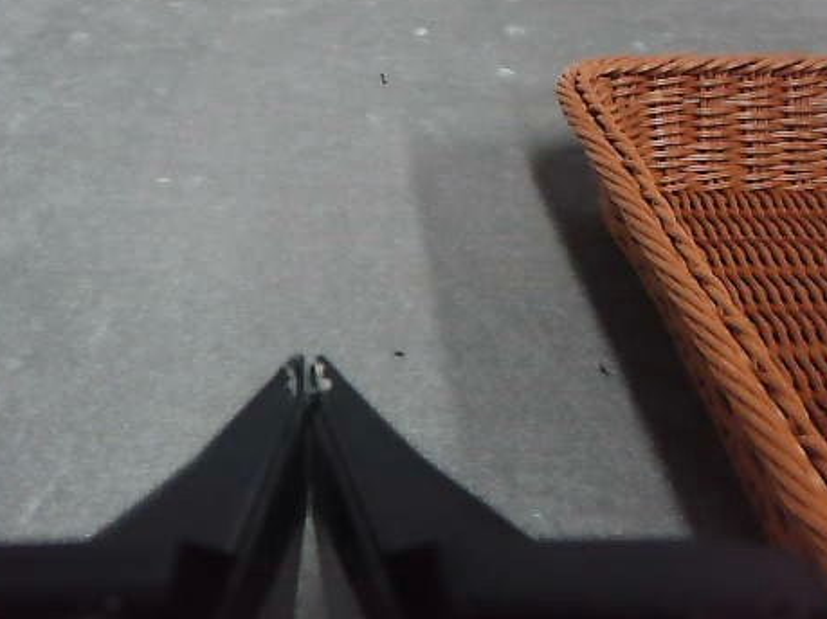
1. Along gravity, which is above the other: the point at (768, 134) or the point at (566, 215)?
point at (768, 134)
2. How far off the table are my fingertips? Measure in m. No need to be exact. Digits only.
0.11
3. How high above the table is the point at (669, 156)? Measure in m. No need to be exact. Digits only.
0.02
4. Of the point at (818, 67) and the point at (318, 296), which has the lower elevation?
point at (318, 296)
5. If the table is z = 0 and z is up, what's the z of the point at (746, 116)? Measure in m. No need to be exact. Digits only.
0.04
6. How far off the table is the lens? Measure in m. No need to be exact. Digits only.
0.21
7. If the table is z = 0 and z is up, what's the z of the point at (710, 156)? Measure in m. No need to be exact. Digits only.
0.02
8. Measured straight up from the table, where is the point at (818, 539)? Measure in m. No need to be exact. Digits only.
0.06
